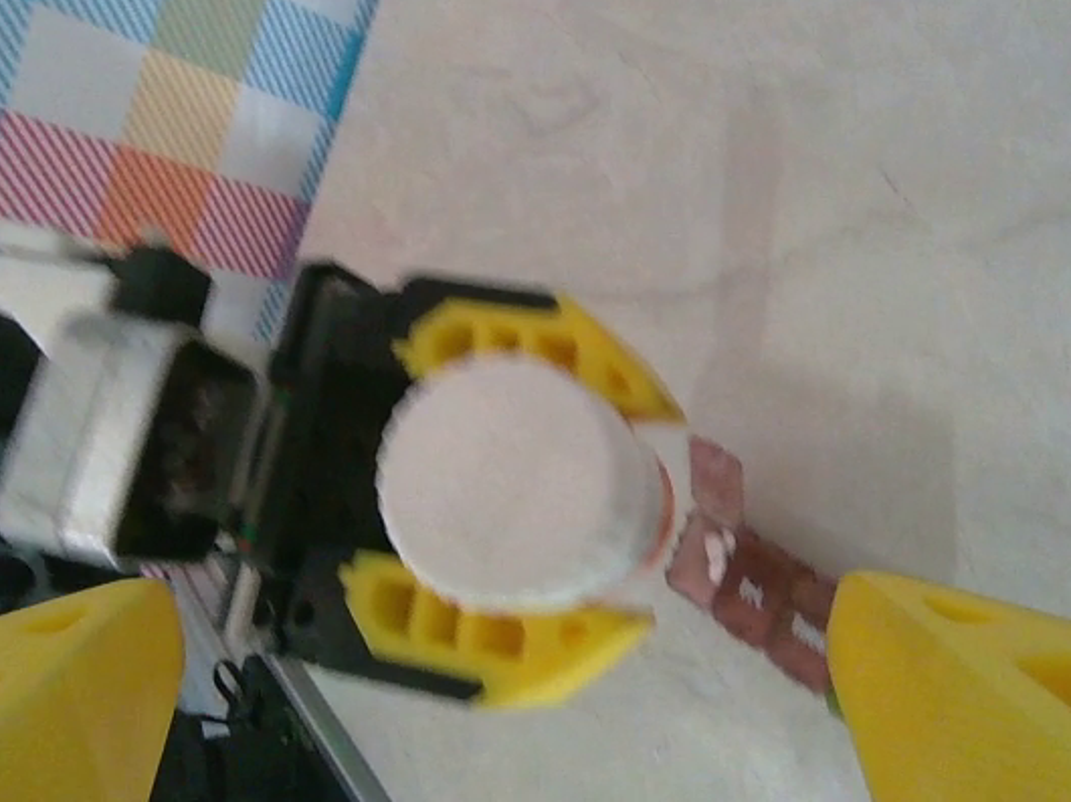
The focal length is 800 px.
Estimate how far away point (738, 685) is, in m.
0.352
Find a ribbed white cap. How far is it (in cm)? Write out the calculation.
Pixel: (522, 489)
Opposite edges: (412, 389), (609, 587)
Span in the image = √((609 − 412)² + (587 − 389)²) = 279 px
Actual span ≈ 4.6 cm
Distance from the camera = focal length × actual span / span in the image = 800 × 4.6 / 279 = 13.2 cm
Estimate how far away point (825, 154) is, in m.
0.368
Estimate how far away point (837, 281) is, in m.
0.353
